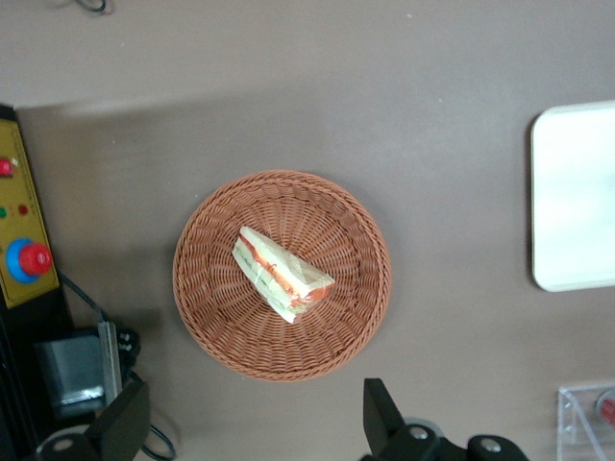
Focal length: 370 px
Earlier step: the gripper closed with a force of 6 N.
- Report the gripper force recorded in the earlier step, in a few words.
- 6 N
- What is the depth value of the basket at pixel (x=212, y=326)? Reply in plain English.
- It's 53.2 cm away.
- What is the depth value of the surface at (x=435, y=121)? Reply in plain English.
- 52.8 cm.
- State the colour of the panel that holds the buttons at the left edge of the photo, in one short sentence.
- The panel is yellow.
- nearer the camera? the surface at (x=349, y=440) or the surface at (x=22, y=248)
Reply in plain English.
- The surface at (x=22, y=248) sits closer.
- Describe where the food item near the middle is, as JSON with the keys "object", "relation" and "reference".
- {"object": "sandwich", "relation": "in", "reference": "woven basket"}
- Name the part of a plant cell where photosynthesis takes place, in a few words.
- The chloroplast
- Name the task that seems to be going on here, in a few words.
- Moving a sandwich into or out of a basket
